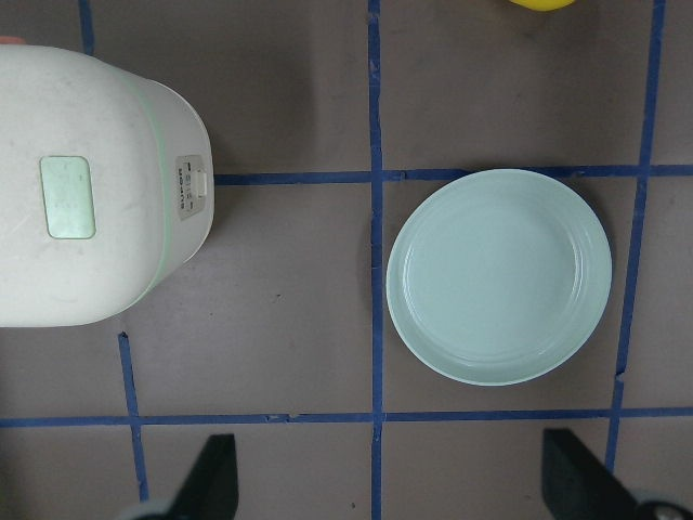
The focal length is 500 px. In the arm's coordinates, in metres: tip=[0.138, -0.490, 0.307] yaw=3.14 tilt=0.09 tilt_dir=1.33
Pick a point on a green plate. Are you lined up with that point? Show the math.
Green plate: at (499, 268)
Going straight down, the gripper lands at: (369, 263)
Offset right in the image ≈ 0.119 m
Offset up in the image ≈ -0.005 m
Image right, in the arm's axes = (cos(yaw), sin(yaw)) = (cos(3.14), sin(3.14)) = (-1.000, 0.002)
Image up, in the arm's axes = (-sin(yaw), cos(yaw)) = (-0.002, -1.000)
Move = offset right * image right + offset up * image up = 0.119 * (-1.000, 0.002) + (-0.005) * (-0.002, -1.000) = (-0.119, 0.005) m
Target = tip + move = (0.138, -0.490) + (-0.119, 0.005) = (0.019, -0.485) m
Distance to move = sqrt((-0.119)^2 + 0.005^2) = 0.119 m
Lined up (within 0.02 m)? 0.119 >= 0.02, so no
